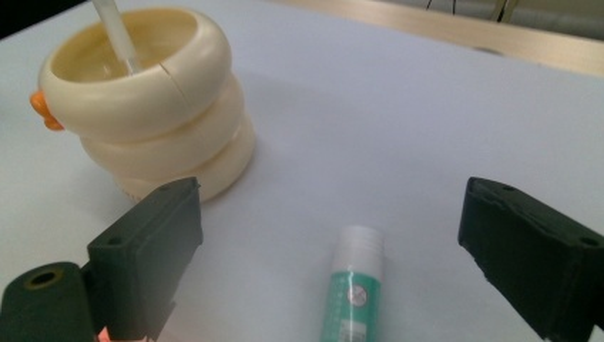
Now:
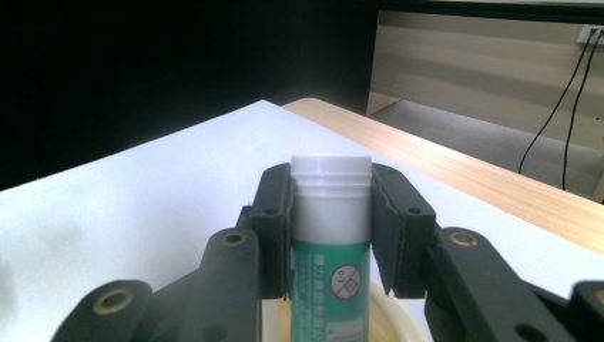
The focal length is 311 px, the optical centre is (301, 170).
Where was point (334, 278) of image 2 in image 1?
moved
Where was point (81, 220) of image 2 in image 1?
out of view
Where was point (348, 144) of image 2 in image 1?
out of view
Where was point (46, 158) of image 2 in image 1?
out of view
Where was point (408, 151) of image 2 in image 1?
out of view
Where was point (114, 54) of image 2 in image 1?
out of view
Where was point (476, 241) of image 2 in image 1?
on the gripper
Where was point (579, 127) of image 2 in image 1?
out of view
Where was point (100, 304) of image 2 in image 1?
on the gripper
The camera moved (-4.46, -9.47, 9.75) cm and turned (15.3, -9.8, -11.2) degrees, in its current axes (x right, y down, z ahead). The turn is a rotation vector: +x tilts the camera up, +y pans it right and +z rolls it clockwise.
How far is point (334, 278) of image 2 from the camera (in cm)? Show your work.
Same point in image 1: it moved, so can't triangulate
Depth ~ 8.7 cm
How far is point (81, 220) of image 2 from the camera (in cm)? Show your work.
Same point in image 1: out of view, so can't triangulate
Depth ~ 30.6 cm
